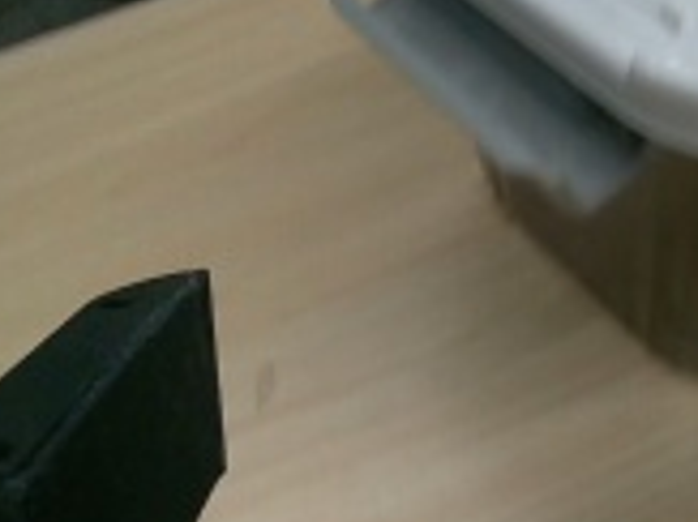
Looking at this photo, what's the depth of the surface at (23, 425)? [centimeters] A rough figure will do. Approximately 7 centimeters
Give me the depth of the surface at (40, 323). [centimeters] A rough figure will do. Approximately 33 centimeters
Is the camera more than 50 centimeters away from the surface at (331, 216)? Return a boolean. False
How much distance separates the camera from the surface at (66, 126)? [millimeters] Approximately 392 millimeters
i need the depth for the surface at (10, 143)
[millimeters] Approximately 393 millimeters
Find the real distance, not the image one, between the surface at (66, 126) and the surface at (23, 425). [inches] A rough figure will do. Approximately 13 inches
